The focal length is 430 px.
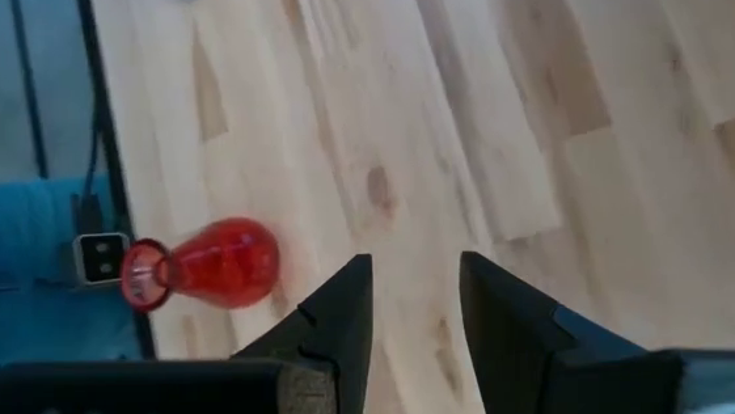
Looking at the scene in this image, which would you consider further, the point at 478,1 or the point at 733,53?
the point at 478,1

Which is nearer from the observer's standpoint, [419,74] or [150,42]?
[419,74]

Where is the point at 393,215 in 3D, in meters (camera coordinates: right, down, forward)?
(0.019, 0.006, 0.300)

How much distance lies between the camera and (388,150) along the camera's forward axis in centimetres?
30.3

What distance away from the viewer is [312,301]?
78 mm

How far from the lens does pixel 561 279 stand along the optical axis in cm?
25.6

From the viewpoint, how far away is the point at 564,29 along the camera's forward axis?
25.6 cm

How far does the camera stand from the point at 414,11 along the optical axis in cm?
29.5

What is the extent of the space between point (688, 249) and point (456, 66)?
0.175 m

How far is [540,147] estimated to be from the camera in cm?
26.1

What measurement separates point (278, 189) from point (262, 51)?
4.54 inches

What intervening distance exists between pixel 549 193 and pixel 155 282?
245 mm

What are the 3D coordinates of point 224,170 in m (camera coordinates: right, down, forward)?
(-0.121, -0.031, 0.363)

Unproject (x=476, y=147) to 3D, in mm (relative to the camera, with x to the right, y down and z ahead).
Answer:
(72, -39, 277)

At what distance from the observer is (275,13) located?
1.131ft

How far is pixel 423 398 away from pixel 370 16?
0.274m

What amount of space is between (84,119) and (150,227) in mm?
1701

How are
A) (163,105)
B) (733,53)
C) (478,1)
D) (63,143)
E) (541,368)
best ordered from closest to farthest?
(541,368) → (733,53) → (478,1) → (163,105) → (63,143)

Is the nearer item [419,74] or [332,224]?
[419,74]

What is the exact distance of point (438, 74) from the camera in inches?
11.35

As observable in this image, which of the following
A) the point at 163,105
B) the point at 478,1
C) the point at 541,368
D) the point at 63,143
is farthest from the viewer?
the point at 63,143

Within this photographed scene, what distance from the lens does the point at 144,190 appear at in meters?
0.402

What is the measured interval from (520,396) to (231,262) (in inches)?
10.19
